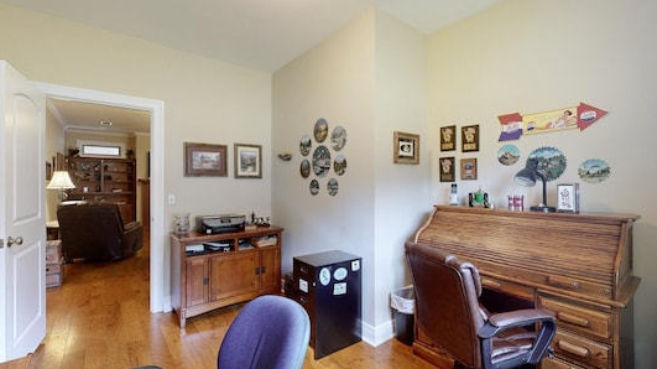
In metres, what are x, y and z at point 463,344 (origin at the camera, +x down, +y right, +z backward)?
(0.76, 0.65, -1.45)

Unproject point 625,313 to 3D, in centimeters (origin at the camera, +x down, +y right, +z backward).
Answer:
(67, 154, -154)

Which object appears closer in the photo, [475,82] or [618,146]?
[618,146]

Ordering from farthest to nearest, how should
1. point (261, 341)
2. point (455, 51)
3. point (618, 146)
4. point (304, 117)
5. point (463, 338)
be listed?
point (304, 117) > point (455, 51) > point (618, 146) > point (463, 338) > point (261, 341)

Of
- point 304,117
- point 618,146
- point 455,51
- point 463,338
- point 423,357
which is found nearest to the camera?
point 463,338

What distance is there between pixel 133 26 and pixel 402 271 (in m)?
3.24

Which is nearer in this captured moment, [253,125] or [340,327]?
[340,327]

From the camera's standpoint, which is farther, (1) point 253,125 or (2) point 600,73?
(1) point 253,125

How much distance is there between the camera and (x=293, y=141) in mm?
3493

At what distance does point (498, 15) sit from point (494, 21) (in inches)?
1.8

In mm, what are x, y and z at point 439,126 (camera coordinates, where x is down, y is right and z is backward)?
(-527, 1023, -2775)

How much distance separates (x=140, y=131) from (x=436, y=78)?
6.94 meters

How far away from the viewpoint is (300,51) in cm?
327

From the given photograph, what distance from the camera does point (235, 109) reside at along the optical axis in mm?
3648

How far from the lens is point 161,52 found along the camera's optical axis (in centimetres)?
318

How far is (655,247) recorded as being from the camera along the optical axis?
1.68m

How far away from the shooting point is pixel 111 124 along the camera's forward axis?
6.56 metres

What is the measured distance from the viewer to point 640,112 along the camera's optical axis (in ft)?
5.66

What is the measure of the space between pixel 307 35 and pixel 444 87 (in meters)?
1.37

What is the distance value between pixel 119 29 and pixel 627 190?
4.11 metres

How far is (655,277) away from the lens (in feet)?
5.53

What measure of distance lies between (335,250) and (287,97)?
187 cm

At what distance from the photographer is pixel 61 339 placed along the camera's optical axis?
2580 millimetres
